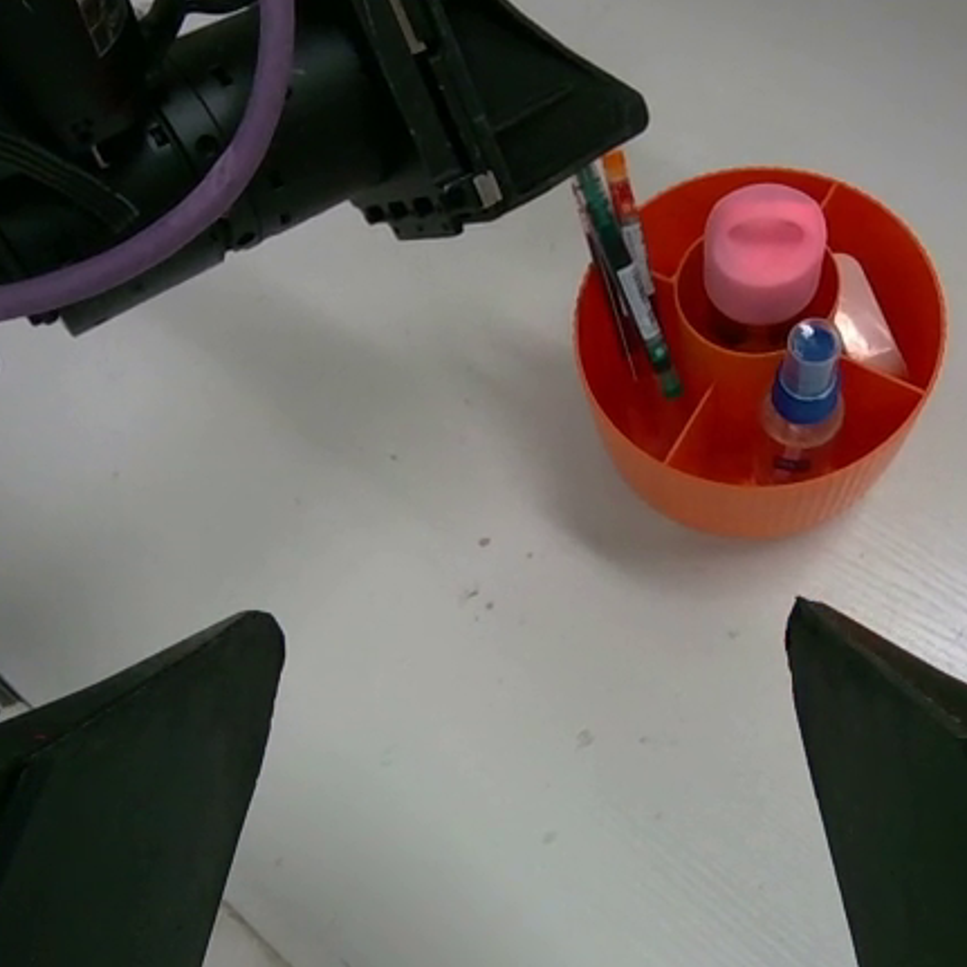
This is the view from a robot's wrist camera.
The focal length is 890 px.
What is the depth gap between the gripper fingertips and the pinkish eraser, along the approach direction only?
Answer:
179 millimetres
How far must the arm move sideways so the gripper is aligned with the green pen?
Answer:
Right by 26 millimetres
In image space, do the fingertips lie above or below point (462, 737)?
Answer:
Above
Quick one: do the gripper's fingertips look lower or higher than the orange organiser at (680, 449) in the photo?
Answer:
Lower
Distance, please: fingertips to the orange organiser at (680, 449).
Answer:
207 millimetres
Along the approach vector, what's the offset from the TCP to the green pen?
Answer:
227 millimetres
